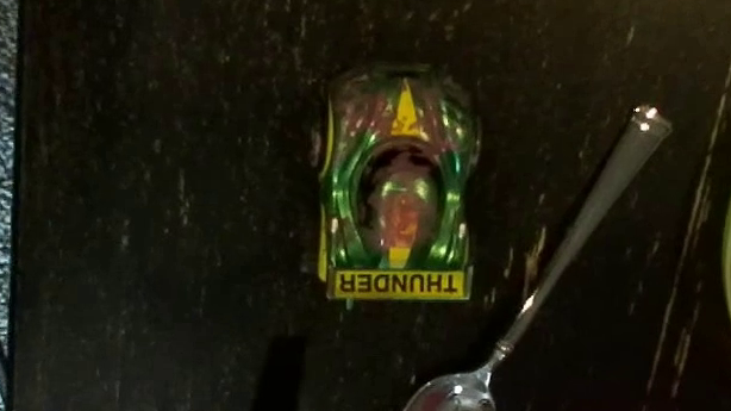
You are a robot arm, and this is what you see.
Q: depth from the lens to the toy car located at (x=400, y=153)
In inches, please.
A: Looks like 11.6 in.
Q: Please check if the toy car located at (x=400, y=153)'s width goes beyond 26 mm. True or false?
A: True.
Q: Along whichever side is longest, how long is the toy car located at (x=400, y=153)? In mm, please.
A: 82 mm, roughly.
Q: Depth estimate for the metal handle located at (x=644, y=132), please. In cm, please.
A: About 34.8 cm from the camera.
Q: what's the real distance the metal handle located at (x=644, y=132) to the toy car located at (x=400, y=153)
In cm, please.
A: 11.3 cm or so.
